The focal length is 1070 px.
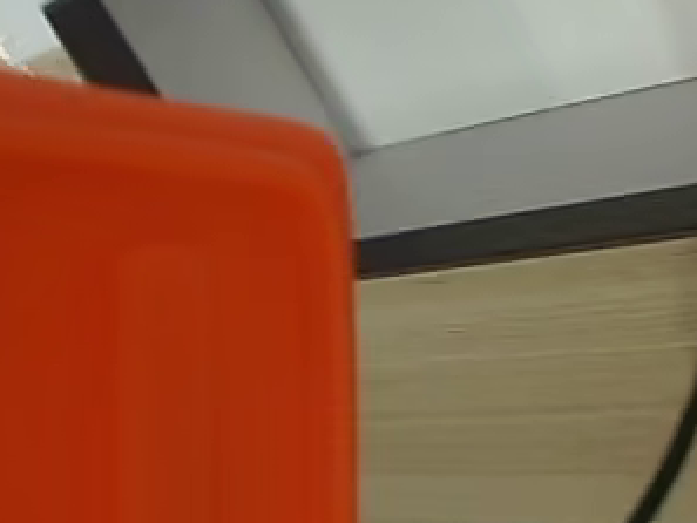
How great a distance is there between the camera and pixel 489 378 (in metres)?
0.32

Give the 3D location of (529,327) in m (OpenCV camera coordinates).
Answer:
(0.052, 0.018, 0.302)

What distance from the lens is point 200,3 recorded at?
0.812ft

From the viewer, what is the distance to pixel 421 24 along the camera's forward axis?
0.25 meters

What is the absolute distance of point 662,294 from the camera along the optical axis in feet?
0.88

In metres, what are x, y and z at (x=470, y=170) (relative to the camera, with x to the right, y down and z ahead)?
(0.028, -0.021, 0.246)

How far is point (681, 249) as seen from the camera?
259 mm

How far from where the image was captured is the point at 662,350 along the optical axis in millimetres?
280

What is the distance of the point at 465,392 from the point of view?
1.092 ft

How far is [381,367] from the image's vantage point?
0.34m

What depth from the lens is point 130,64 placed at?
242mm

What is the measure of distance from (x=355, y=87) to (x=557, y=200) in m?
0.07

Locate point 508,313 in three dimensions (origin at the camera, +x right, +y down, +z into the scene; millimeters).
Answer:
(46, 14, 304)

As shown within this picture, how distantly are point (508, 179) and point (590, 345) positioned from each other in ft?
0.26

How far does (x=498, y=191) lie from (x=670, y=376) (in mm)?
88
